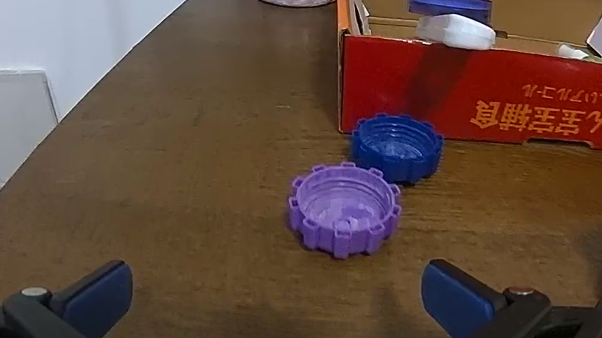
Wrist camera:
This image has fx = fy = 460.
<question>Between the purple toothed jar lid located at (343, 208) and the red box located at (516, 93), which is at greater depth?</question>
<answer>The red box, it's more distant.</answer>
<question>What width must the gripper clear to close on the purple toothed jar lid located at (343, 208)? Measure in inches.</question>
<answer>Close to 2.1 in.</answer>
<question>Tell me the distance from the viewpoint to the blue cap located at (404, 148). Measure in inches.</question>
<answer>10.1 in.</answer>
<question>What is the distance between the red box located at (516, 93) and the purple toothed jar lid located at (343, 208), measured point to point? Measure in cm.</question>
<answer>14.1 cm</answer>
